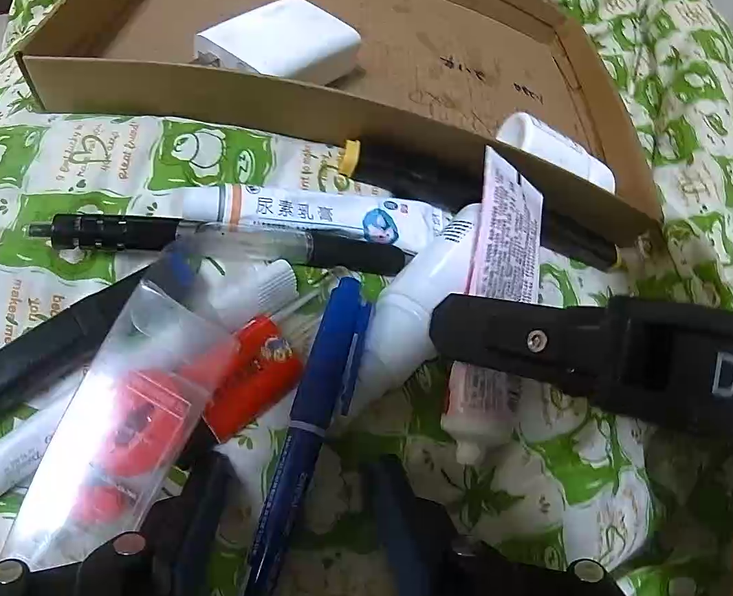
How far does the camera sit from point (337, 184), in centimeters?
Roughly 15.9 centimeters
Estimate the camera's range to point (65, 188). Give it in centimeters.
Roughly 12.1 centimeters
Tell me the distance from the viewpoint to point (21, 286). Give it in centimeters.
Roughly 9.7 centimeters
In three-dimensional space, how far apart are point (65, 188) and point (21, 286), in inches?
Roughly 1.7 inches
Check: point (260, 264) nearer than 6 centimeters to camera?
No
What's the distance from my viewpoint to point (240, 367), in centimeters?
Roughly 11.1 centimeters
